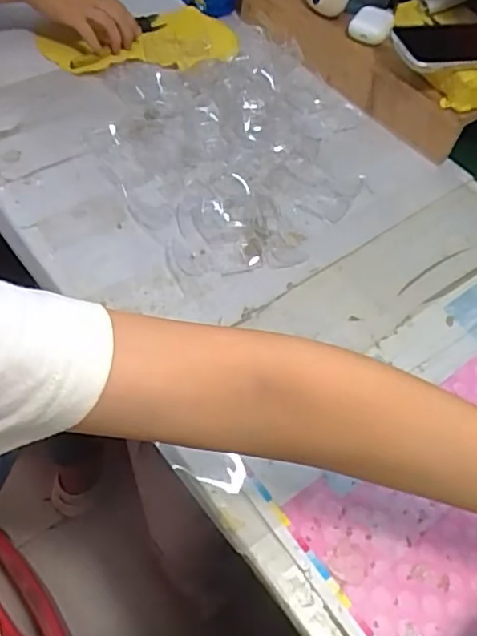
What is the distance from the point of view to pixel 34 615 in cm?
89.2

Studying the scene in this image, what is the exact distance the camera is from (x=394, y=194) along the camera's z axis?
607 millimetres

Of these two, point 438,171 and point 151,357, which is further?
point 438,171

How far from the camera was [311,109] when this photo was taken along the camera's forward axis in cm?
66.1

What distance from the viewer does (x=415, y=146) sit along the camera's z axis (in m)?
0.659

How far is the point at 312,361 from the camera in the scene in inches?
10.85

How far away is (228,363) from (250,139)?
0.405 meters

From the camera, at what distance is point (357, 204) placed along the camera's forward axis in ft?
1.938

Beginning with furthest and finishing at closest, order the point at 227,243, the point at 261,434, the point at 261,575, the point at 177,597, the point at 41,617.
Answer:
the point at 177,597, the point at 41,617, the point at 227,243, the point at 261,575, the point at 261,434

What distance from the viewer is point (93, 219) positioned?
1.741ft

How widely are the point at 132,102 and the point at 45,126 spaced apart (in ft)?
0.337

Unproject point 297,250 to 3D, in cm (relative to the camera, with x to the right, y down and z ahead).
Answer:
(5.4, -6.4, 54.2)

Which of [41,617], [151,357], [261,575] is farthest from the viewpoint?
[41,617]

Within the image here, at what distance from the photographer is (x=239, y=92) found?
25.22 inches

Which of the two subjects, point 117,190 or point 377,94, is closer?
point 117,190

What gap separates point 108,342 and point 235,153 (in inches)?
16.09

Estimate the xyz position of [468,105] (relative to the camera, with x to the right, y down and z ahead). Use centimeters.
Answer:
(23.6, -22.0, 59.5)

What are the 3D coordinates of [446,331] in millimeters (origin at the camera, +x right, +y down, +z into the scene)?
(179, 10, 511)

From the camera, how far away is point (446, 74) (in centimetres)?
59.9

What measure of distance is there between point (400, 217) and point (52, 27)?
1.485 feet

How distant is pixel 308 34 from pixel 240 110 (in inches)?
6.21

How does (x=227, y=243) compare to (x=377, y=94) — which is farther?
(x=377, y=94)

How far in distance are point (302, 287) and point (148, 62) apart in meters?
0.350
